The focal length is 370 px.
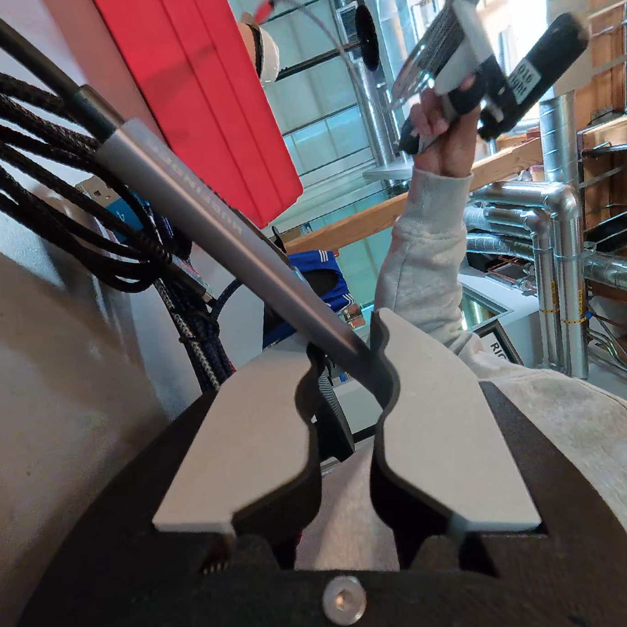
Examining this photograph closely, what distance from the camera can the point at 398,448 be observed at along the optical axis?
7.3 centimetres

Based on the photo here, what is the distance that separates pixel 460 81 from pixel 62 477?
0.45 m

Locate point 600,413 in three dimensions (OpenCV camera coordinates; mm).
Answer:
(250, 89, 284)

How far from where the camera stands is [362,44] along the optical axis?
3.04 metres

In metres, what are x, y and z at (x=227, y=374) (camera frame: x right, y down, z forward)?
(-0.035, 0.028, 0.158)

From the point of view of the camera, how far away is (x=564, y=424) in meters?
0.29

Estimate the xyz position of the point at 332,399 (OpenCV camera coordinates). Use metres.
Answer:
(0.029, 0.118, 0.469)

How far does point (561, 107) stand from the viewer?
2.36 meters

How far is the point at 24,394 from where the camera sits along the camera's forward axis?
9.7 cm

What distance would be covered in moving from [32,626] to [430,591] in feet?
0.18

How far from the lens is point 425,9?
13.565 ft

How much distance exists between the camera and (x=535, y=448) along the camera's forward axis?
0.228 feet

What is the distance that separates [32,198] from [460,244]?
456 mm

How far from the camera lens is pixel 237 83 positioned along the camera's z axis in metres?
0.36

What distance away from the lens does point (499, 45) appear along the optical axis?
2.64m

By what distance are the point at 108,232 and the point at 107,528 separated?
13.8 cm
